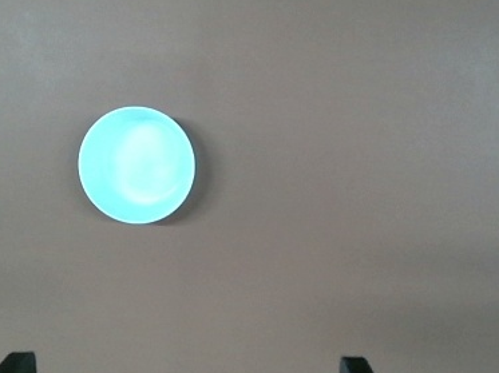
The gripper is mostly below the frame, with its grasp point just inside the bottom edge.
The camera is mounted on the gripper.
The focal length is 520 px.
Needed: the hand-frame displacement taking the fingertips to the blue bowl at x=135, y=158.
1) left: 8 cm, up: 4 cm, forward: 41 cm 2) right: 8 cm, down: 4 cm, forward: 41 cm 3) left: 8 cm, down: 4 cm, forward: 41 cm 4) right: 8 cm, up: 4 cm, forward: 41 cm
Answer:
1
